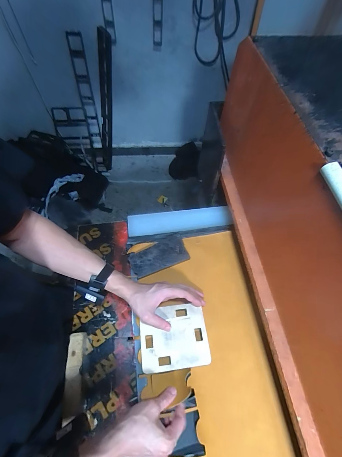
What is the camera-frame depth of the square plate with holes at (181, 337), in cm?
49.2
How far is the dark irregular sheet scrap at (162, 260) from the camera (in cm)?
59.3
